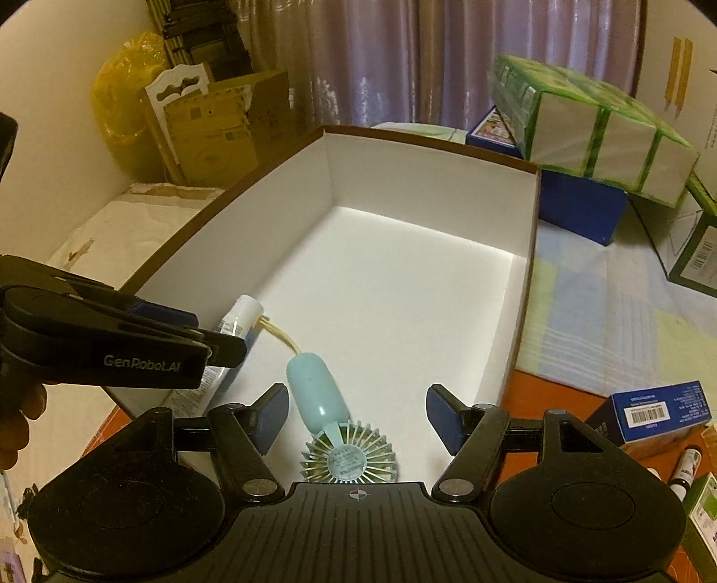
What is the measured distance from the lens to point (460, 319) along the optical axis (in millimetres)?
304

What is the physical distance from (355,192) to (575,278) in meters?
0.287

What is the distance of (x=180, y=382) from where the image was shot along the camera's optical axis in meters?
0.109

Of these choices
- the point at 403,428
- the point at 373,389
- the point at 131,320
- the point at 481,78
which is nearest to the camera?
the point at 131,320

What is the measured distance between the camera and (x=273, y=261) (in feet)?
1.167

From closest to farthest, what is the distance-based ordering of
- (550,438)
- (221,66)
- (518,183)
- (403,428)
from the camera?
(550,438) < (403,428) < (518,183) < (221,66)

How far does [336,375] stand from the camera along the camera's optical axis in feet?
0.909

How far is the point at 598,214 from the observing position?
0.338 m

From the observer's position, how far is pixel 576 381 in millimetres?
252

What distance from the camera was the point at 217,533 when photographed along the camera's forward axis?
4.3 cm

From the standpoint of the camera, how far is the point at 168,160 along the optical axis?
1.059 meters

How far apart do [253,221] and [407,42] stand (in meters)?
1.324

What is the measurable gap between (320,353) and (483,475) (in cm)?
23.9

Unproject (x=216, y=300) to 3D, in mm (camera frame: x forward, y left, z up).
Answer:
(291, 131, 9)

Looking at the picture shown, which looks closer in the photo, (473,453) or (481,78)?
(473,453)

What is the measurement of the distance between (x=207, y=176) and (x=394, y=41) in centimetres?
96.5

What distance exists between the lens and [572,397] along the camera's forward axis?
0.246 metres

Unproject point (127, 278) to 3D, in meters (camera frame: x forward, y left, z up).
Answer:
(0.811, 0.678, 0.092)

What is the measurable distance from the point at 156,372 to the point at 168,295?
0.161m

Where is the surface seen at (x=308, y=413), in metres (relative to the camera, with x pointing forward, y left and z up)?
(0.231, 0.036, -0.074)

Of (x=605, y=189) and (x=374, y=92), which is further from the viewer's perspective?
(x=374, y=92)

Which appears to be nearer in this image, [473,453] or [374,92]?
[473,453]

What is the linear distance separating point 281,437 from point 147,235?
3.283 ft
